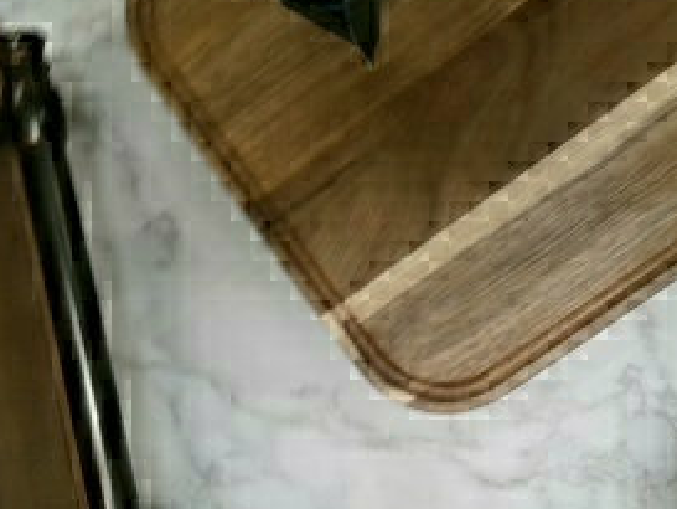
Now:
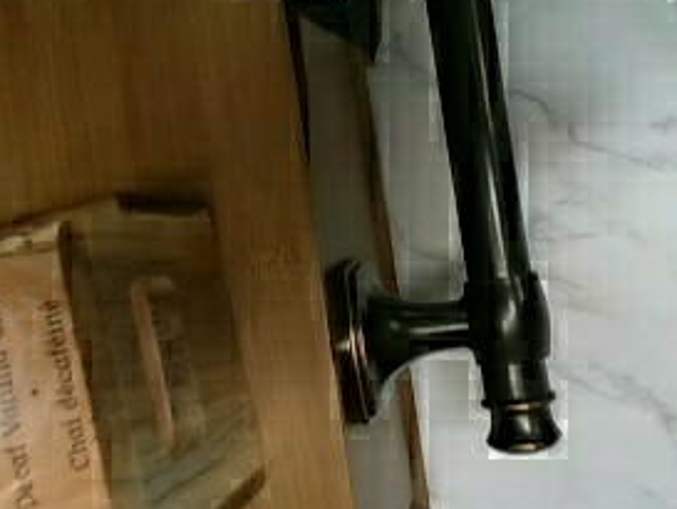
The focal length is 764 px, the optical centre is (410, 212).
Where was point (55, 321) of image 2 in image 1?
out of view
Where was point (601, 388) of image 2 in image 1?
out of view
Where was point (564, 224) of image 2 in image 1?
[231, 471]
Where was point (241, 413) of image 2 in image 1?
out of view
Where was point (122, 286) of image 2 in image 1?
out of view
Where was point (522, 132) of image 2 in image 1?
[197, 401]
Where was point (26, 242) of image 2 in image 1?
out of view
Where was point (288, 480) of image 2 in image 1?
out of view
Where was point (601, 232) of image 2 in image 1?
[259, 476]
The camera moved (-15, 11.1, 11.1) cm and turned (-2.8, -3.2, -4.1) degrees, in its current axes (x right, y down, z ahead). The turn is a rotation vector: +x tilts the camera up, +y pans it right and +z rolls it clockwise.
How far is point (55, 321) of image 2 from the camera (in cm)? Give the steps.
Match in image 1: out of view, so can't triangulate
Estimated depth ≈ 18.0 cm
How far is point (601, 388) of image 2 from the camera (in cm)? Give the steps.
Match in image 1: out of view, so can't triangulate
Estimated depth ≈ 32.2 cm
